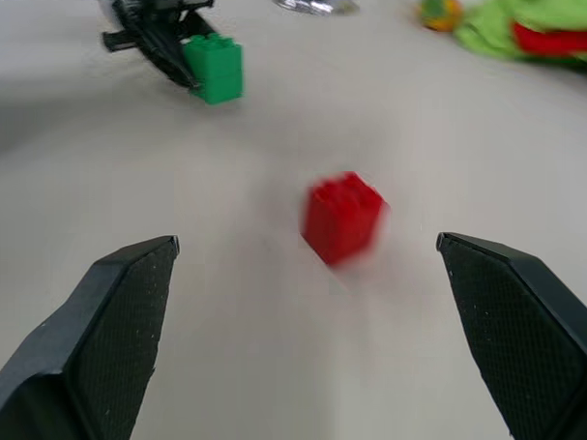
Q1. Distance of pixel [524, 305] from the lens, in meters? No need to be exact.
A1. 0.07 m.

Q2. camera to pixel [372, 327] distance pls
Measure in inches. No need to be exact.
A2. 7 in.

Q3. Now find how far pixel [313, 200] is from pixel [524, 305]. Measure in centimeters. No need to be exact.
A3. 15 cm.

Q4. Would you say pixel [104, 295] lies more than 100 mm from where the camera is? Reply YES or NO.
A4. NO.

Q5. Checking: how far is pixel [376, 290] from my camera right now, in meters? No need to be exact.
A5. 0.21 m.

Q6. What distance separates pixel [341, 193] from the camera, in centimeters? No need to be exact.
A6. 20 cm.

